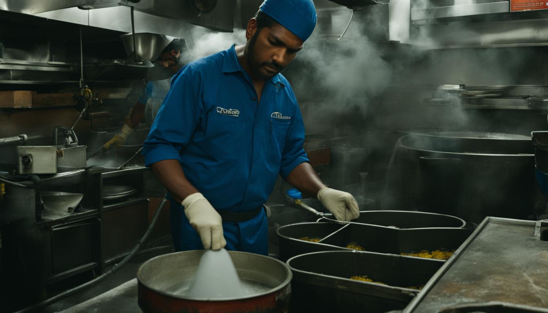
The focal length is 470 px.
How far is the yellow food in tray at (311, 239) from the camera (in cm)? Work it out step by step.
Opposite edges: (299, 238), (320, 240)
True size ≈ 8.5 cm
Size in the image = √((320 − 299)² + (240 − 238)²) = 21 px
Distance = focal length × true size / size in the image = 470 × 8.5 / 21 = 190.2 cm
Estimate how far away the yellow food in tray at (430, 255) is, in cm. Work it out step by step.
Opposite edges: (401, 253), (450, 256)
True size ≈ 18.1 cm
Size in the image = √((450 − 401)² + (256 − 253)²) = 49 px
Distance = focal length × true size / size in the image = 470 × 18.1 / 49 = 173.6 cm
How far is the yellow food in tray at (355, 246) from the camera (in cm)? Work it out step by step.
Opposite edges: (347, 244), (364, 248)
True size ≈ 6.8 cm
Size in the image = √((364 − 347)² + (248 − 244)²) = 17 px
Distance = focal length × true size / size in the image = 470 × 6.8 / 17 = 188.0 cm
